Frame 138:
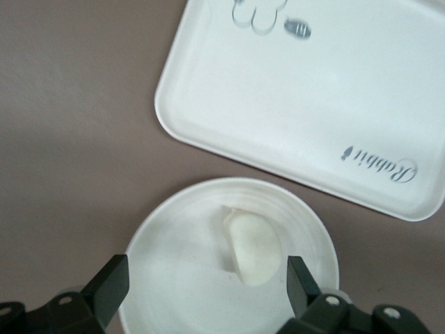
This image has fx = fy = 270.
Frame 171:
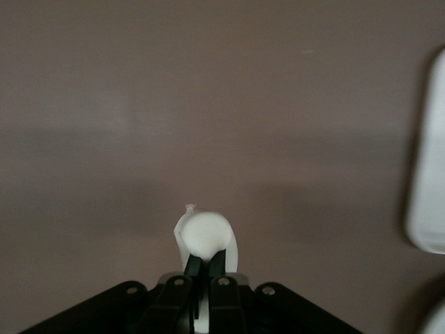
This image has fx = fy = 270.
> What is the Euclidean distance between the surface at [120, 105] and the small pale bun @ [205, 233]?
approx 20.7 cm
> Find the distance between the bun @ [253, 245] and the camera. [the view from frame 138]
22.3 cm, roughly.
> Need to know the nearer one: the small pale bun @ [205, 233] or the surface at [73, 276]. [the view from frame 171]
The small pale bun @ [205, 233], I think.
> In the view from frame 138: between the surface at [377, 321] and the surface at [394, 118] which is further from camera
The surface at [394, 118] sits farther back.
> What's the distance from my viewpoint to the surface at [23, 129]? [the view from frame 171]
The depth is 30.4 cm.
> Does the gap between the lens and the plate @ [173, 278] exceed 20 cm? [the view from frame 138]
yes
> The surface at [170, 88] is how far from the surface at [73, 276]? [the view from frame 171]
Estimated: 25.4 cm.
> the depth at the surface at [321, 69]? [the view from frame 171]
Maybe 28.2 cm.
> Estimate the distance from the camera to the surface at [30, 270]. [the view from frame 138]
I'd say 24.0 cm.
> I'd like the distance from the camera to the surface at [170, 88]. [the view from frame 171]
The surface at [170, 88] sits about 29.1 cm away.
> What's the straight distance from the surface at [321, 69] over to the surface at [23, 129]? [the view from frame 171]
Roughly 33.7 cm in a straight line.
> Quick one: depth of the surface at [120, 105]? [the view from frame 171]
Roughly 29.6 cm from the viewpoint.
